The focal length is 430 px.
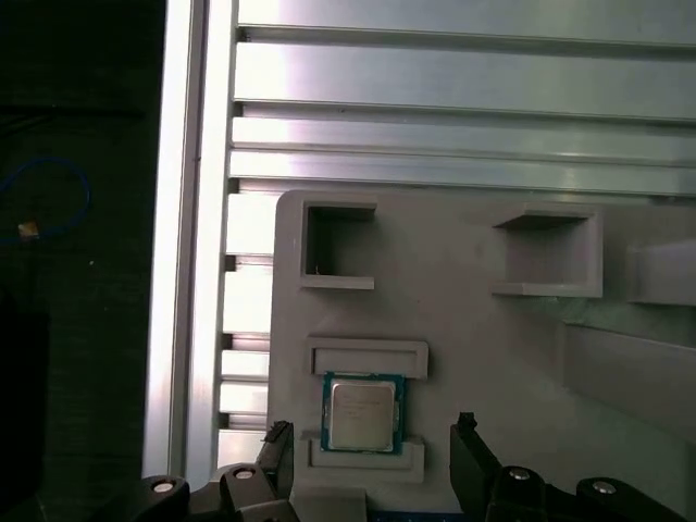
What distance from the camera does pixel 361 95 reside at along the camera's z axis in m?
0.224

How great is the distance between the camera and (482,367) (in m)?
0.213

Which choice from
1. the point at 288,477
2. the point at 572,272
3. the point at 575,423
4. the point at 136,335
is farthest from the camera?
the point at 136,335

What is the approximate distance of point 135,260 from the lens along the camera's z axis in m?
1.069

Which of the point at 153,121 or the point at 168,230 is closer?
the point at 168,230

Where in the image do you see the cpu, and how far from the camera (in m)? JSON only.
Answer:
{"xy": [361, 413], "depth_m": 0.198}

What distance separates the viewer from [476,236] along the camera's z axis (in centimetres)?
21.5

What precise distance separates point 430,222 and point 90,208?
1.107m

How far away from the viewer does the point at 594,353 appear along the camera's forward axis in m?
0.185

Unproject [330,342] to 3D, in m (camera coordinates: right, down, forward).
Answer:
(-0.008, 0.035, 0.203)

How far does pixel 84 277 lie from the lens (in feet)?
3.505

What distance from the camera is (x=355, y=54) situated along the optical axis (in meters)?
0.225

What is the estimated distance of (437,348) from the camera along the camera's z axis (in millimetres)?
213

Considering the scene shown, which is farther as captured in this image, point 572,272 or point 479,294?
point 479,294

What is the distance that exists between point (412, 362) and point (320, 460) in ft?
0.208

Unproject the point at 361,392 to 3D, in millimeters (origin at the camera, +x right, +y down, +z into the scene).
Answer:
(7, 57, 198)

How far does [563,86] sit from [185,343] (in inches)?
9.39

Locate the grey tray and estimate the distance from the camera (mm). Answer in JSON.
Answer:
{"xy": [491, 359], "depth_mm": 213}

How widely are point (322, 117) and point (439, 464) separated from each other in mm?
186
